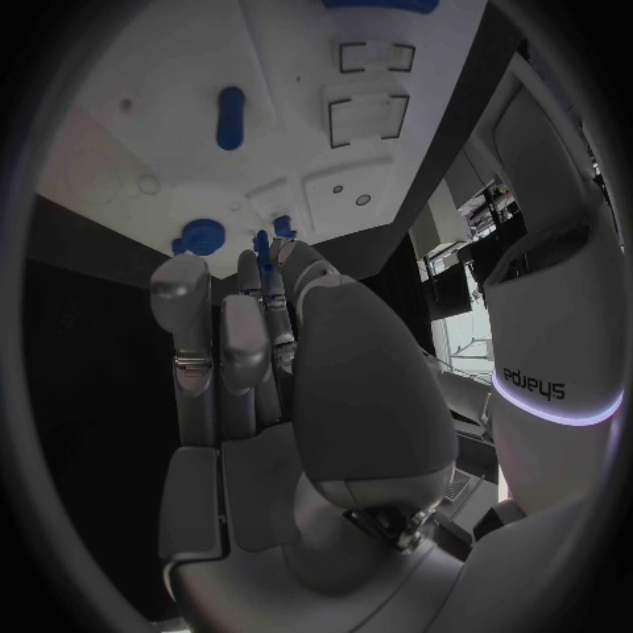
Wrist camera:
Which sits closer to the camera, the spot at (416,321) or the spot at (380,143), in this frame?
The spot at (380,143).
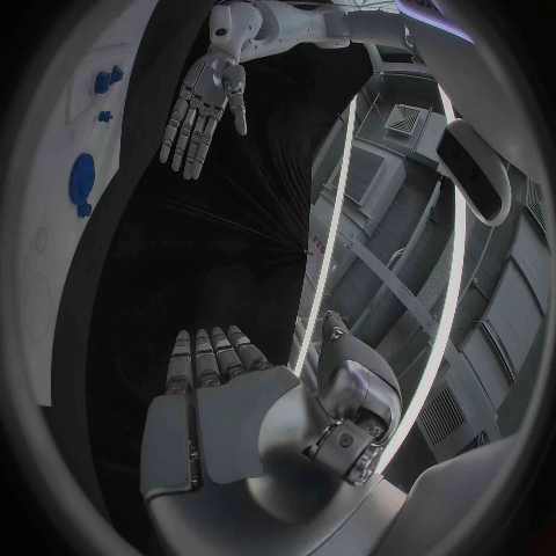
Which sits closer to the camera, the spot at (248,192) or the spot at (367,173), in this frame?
The spot at (248,192).
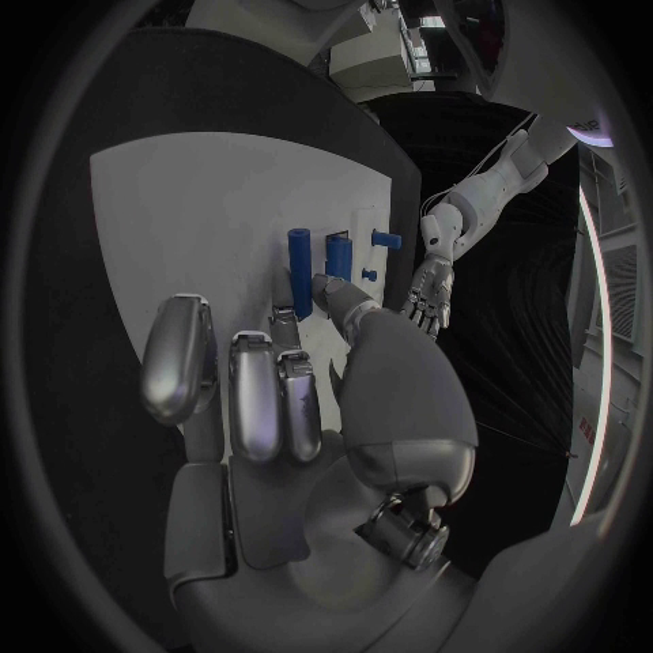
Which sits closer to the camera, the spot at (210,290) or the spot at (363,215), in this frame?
The spot at (210,290).
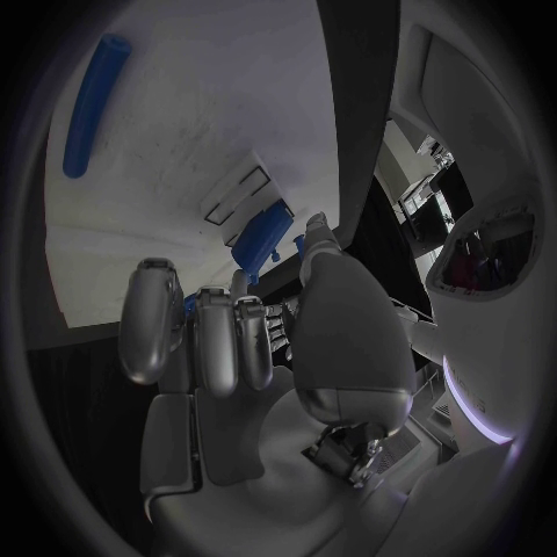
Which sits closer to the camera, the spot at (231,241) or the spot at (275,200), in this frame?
The spot at (275,200).
